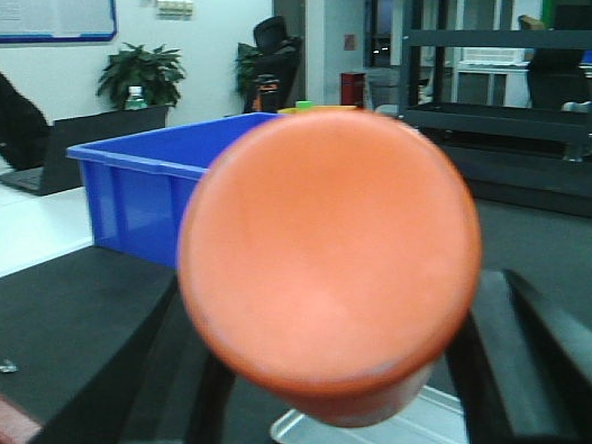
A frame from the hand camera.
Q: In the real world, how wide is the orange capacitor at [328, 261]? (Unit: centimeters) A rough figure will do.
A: 5 cm
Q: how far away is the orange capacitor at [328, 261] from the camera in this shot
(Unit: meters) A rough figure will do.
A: 0.09 m
